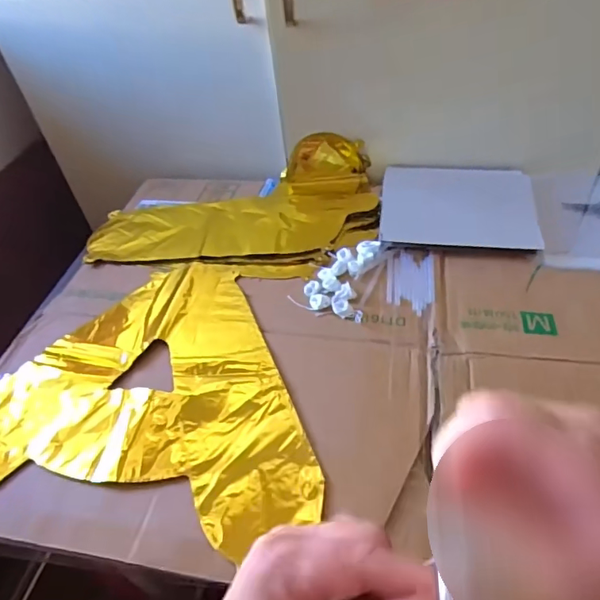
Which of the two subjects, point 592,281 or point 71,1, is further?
point 71,1

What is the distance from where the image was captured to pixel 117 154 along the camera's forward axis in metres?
1.020

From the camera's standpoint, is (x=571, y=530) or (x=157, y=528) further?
(x=157, y=528)

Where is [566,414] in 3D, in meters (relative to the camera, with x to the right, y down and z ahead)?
(0.096, 0.041, 0.175)

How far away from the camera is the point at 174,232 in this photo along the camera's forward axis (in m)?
0.709

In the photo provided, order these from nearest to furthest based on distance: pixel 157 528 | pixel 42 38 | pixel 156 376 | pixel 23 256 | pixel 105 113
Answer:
pixel 157 528
pixel 156 376
pixel 42 38
pixel 105 113
pixel 23 256

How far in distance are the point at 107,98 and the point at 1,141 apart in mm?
445

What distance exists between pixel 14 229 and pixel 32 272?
0.339 ft

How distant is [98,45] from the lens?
3.022ft

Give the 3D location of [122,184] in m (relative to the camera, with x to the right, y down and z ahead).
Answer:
(-0.384, -0.250, 1.051)

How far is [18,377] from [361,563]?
0.481 meters

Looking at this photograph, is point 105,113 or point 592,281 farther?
point 105,113

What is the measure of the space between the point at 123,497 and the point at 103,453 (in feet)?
0.166

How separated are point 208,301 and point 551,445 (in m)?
0.463

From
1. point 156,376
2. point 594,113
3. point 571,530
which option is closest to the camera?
point 571,530

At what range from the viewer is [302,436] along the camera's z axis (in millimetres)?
451

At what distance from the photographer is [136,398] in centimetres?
49.2

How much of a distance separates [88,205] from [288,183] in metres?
0.504

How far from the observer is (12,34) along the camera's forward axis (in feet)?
2.696

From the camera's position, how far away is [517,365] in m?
0.485

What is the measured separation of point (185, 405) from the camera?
1.580 ft

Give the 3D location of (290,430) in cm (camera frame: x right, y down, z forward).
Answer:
(-0.9, 12.3, 45.7)

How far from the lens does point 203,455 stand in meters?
0.448
